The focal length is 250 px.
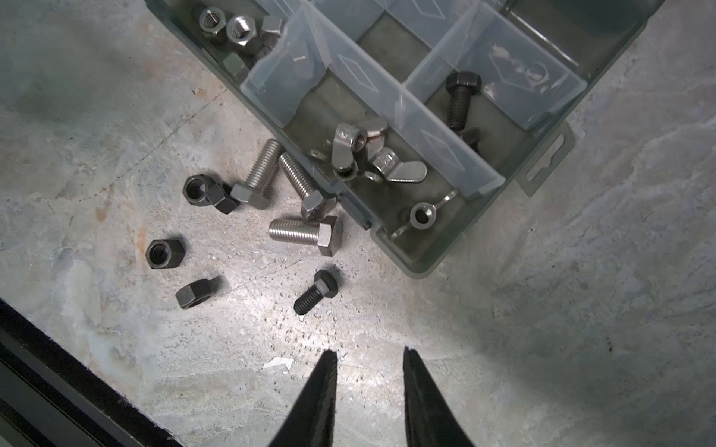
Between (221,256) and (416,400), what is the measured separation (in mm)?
178

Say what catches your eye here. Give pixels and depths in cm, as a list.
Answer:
- black screw [315,291]: 17.3 cm

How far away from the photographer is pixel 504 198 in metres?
0.184

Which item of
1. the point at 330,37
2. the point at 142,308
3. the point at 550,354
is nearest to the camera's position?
the point at 330,37

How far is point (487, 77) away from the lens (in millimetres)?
174

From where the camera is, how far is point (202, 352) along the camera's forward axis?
188 mm

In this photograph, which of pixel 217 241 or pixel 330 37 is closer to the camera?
pixel 330 37

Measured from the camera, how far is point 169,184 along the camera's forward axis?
0.203 meters

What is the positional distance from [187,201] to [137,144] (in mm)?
66

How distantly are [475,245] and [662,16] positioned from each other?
0.706 feet

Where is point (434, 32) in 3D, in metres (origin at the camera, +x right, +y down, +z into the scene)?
(0.048, -0.126, 0.180)

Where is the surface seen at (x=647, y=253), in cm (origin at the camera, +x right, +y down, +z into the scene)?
(19.4, 2.2, 17.3)

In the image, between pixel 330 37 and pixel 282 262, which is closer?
pixel 330 37

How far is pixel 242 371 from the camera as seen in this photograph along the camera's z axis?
185 mm

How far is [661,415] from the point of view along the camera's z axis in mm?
163

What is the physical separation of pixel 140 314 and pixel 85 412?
74 millimetres

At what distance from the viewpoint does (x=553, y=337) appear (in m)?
0.172

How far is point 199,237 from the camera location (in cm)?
19.7
